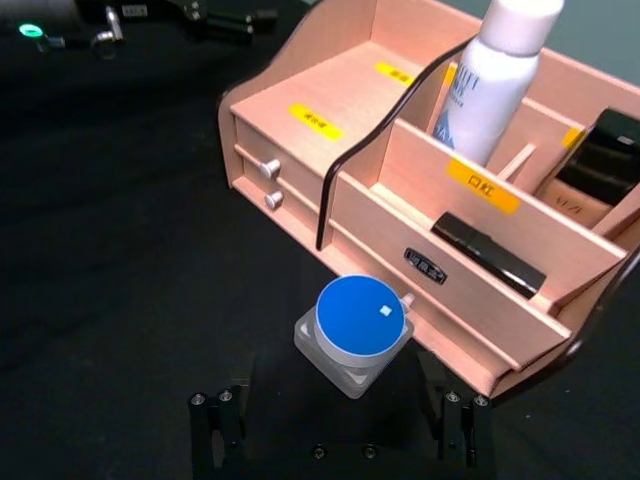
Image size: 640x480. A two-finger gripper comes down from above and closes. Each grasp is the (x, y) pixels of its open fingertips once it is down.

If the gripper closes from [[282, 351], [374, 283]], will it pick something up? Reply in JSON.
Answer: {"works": false, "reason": "blocked"}

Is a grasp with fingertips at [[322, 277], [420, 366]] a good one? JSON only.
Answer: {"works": true}

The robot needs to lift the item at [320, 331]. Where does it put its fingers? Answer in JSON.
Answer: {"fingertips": [[287, 308], [409, 357]]}

